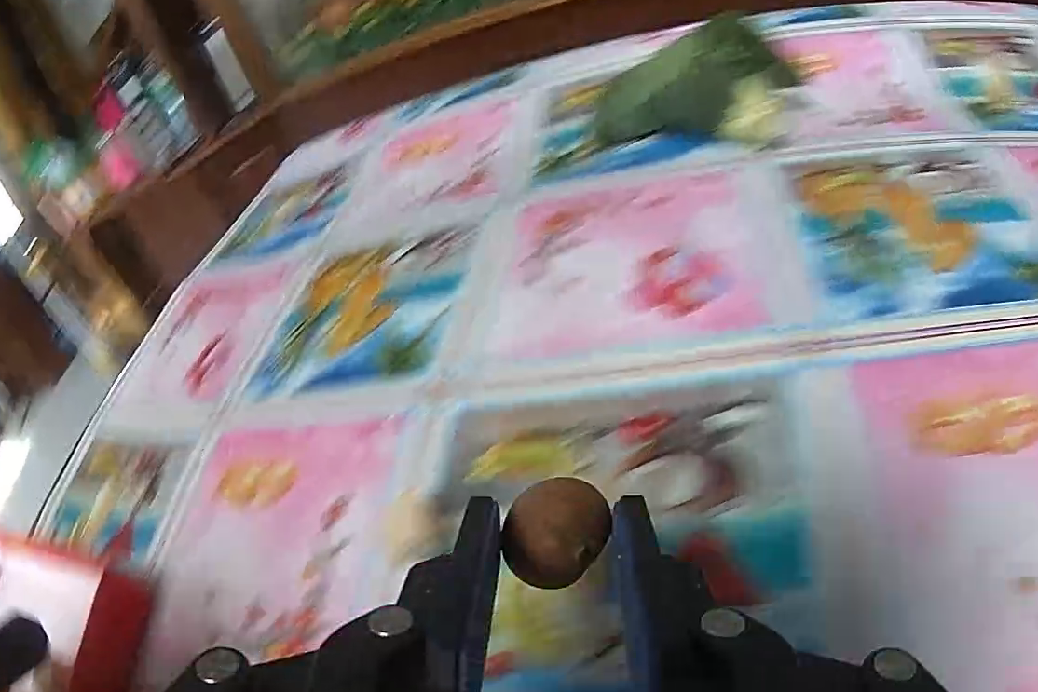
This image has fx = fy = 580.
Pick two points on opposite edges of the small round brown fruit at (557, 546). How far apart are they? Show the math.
Real size ≈ 2.6 cm
Edge pixels: (557, 477), (557, 589)
Size in pixels = 589 − 477 = 112 px
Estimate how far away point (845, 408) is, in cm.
17.0
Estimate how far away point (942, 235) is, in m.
0.206
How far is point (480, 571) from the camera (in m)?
0.090
